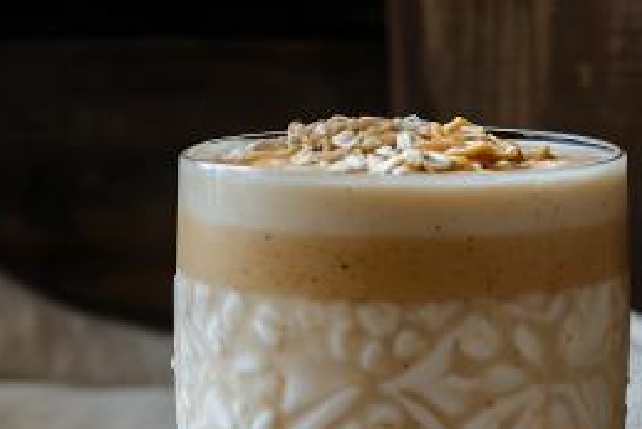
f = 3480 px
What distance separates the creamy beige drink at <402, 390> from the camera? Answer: Its depth is about 24.2 in.
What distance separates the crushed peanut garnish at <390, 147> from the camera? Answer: Its depth is about 24.9 in.
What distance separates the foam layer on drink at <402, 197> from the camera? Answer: Its depth is about 24.0 in.
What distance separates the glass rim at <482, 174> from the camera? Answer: Its depth is about 24.2 in.
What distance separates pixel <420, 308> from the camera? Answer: Its depth is about 24.2 in.
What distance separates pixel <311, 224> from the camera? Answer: Its depth is about 24.2 in.
